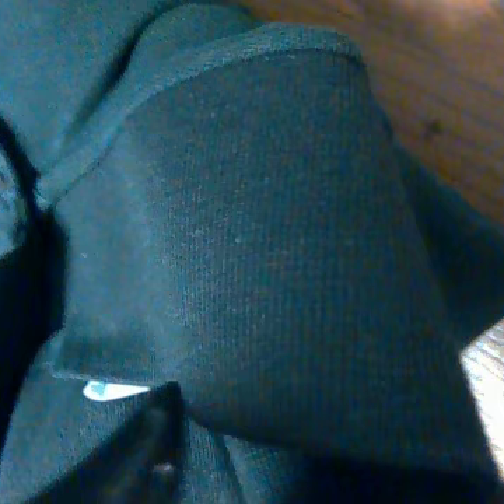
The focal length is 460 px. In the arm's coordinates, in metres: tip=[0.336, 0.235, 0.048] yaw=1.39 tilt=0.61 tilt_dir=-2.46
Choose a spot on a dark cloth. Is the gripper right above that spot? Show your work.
Dark cloth: pixel (171, 205)
Where the gripper would land: (363, 350)
Error right in the picture: about -0.012 m
Error up in the picture: about 0.044 m
Picture right, in the arm's axes = (cos(yaw), sin(yaw)) = (cos(1.39), sin(1.39)) = (0.180, 0.984)
Picture up, in the arm's axes = (-sin(yaw), cos(yaw)) = (-0.984, 0.180)
Move = error right * picture right + error up * picture up = -0.012 * (0.180, 0.984) + 0.044 * (-0.984, 0.180) = (-0.045, -0.004) m
New position = tip + move = (0.336, 0.235) + (-0.045, -0.004) = (0.291, 0.231) m
Distance to move = sqrt((-0.045)^2 + (-0.004)^2) = 0.045 m
Lined up (within 0.02 m)? 0.045 >= 0.02, so no
